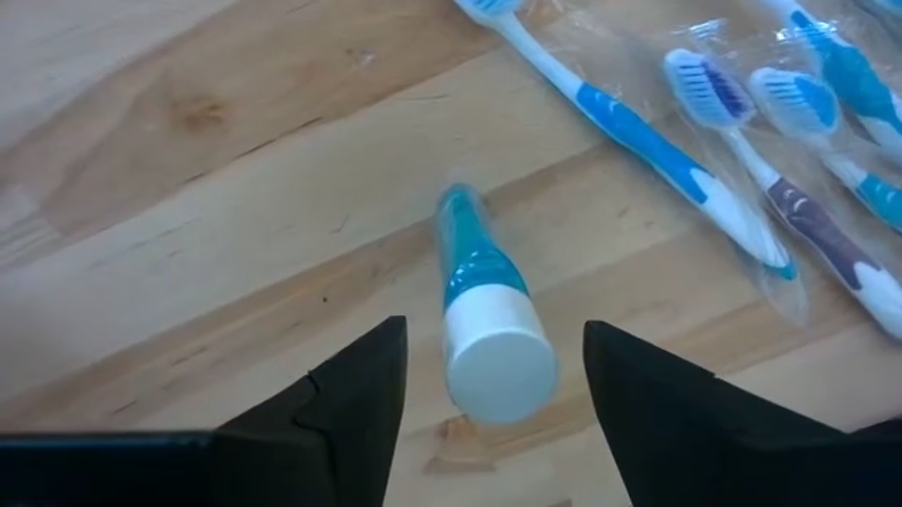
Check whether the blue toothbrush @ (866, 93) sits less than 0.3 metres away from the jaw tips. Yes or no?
Yes.
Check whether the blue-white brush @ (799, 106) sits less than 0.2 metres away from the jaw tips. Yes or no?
Yes.
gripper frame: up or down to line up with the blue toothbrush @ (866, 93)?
Up.
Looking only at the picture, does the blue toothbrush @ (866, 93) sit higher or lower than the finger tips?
Higher.
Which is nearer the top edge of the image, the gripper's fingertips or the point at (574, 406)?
The gripper's fingertips.
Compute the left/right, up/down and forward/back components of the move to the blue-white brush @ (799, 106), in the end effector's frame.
Right 0.099 metres / up 0.052 metres / forward 0.055 metres.
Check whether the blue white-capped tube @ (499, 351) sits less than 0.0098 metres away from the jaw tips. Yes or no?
No.
